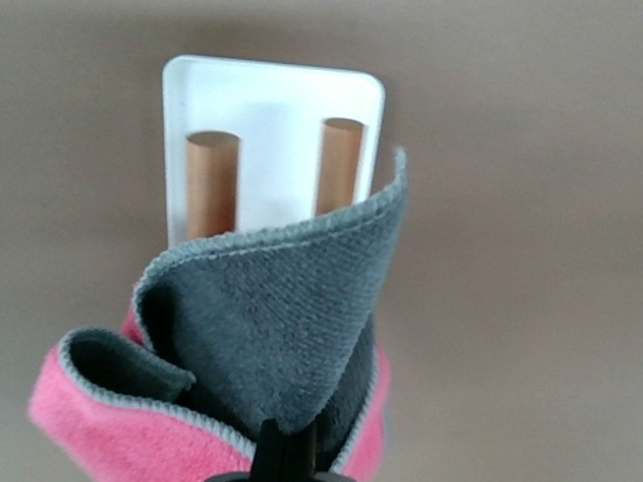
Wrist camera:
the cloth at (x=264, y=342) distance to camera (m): 0.149
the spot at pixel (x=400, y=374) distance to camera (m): 0.354
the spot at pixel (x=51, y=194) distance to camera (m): 0.271
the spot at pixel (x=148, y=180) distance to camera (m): 0.273
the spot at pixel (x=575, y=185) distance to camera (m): 0.299
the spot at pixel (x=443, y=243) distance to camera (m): 0.308
